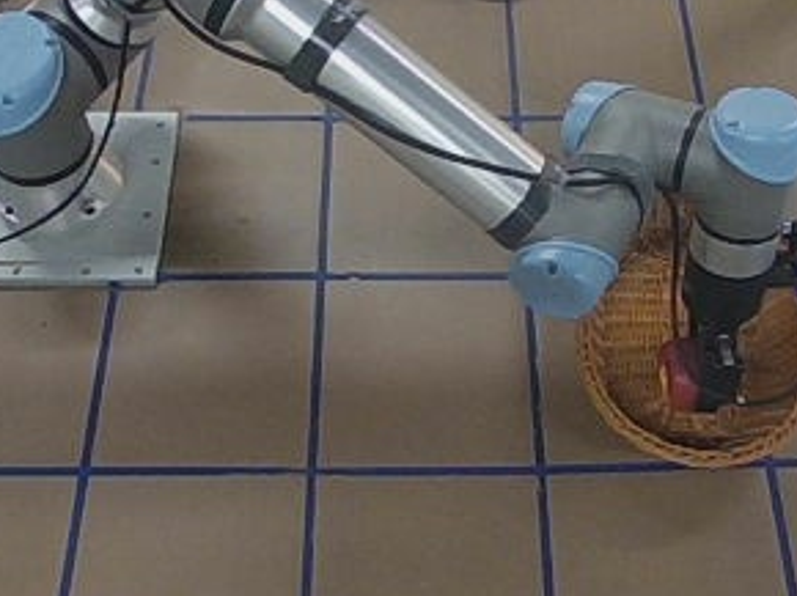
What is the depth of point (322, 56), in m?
0.74
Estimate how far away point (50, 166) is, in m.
1.10
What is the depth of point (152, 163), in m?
1.25
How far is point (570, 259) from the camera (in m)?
0.76
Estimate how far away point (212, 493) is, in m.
1.05
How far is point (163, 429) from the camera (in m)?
1.09
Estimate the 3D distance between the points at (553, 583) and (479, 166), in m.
0.46
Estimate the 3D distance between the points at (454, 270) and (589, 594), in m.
0.40
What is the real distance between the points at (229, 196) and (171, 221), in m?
0.08
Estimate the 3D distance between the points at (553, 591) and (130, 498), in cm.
44.3
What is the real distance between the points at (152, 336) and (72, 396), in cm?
10.8
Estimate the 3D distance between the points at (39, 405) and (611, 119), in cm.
68.1
